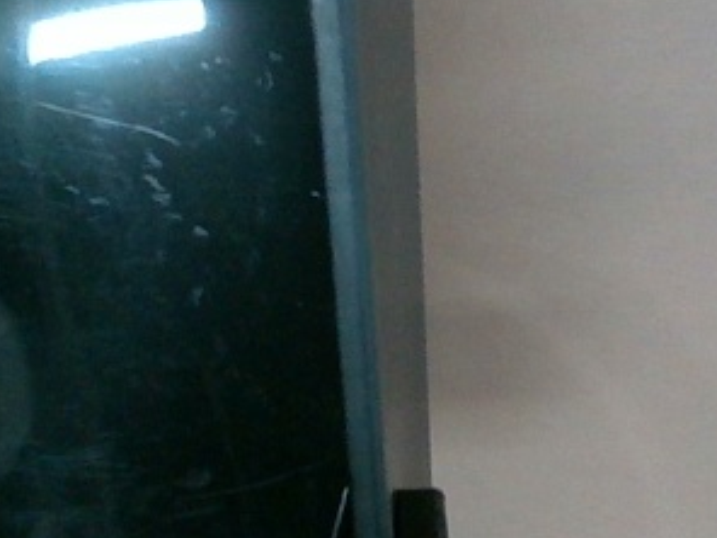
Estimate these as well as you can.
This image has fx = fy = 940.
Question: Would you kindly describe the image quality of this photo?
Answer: Grainy and somewhat blurry.

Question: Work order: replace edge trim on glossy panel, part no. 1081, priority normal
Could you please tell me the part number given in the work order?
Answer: Part no. 1081

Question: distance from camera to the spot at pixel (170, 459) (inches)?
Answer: ~9.0 in

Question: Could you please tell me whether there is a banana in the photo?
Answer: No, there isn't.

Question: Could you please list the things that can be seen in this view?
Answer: A dark glossy surface with a bright light reflection and a bluish edge, a grey strip, a plain beige surface, and a small black object at the bottom edge.

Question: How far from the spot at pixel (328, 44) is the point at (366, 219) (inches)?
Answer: ~0.8 in

